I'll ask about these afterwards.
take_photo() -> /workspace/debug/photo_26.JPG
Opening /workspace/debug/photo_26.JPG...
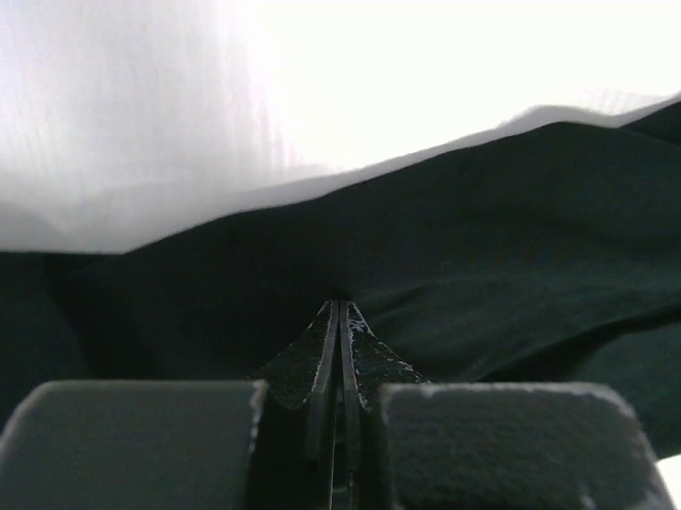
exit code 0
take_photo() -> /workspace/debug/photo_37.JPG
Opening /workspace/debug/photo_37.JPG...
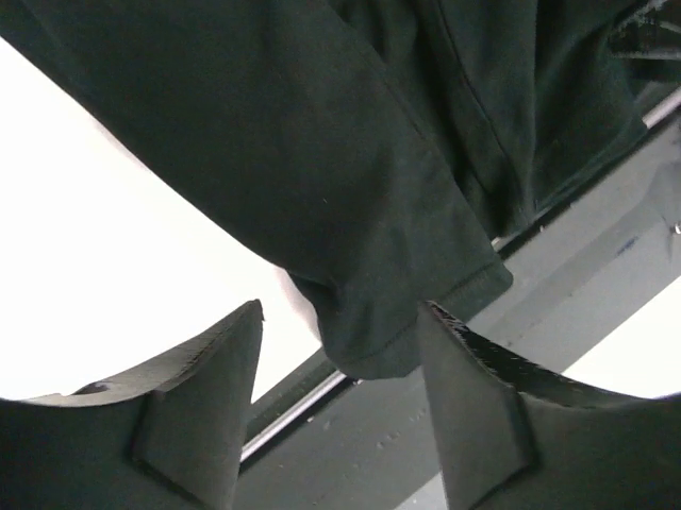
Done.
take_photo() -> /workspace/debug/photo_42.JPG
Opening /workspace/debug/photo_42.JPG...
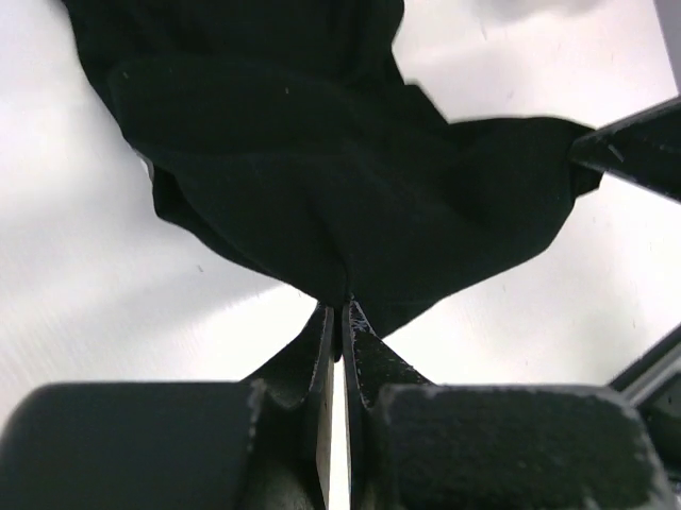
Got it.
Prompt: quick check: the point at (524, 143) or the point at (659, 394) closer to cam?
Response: the point at (524, 143)

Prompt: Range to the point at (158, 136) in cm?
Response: 26.6cm

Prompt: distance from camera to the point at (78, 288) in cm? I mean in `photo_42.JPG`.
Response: 27.5cm

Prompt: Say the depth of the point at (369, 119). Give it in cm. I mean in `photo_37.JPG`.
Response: 17.6cm

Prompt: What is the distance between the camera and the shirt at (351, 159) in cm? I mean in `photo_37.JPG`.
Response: 17.8cm

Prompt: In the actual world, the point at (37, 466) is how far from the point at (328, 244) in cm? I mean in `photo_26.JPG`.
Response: 11.9cm

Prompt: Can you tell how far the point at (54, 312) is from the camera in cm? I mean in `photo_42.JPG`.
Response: 27.0cm

